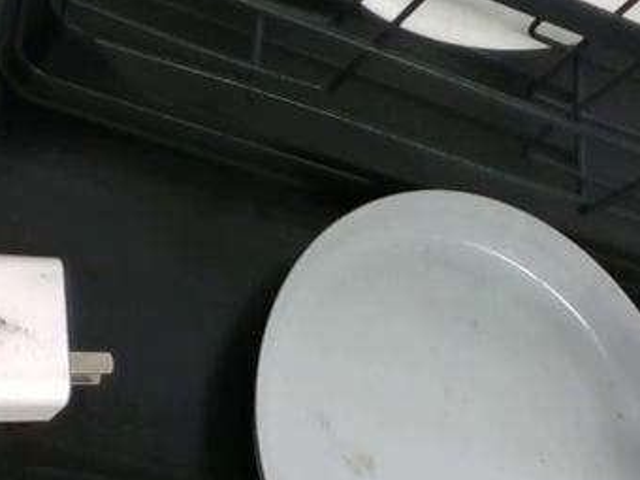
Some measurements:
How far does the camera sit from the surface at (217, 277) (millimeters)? 420 millimeters
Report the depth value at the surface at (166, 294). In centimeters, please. 40.7 centimeters
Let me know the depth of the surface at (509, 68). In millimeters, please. 509 millimeters
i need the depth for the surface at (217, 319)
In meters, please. 0.413 meters
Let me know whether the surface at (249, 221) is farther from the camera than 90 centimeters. no
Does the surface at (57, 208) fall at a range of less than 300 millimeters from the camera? no
